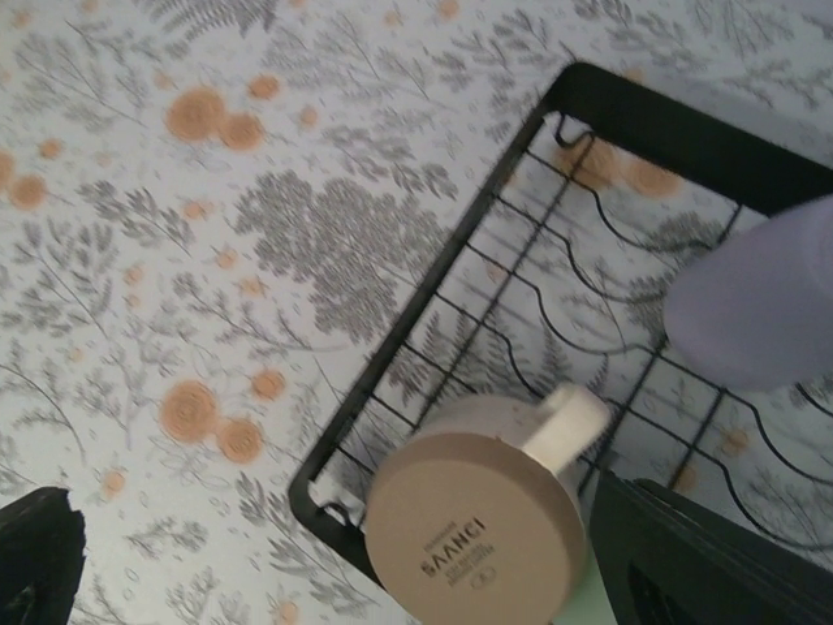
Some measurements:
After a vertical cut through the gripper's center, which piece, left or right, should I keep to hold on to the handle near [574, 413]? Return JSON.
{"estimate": "right"}
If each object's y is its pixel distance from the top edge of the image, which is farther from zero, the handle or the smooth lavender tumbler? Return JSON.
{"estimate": "the handle"}
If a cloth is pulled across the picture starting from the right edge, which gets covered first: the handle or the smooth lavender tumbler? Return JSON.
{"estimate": "the smooth lavender tumbler"}
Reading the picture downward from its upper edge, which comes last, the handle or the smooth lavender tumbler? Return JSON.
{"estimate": "the handle"}
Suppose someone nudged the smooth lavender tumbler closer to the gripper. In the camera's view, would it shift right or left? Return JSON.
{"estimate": "left"}
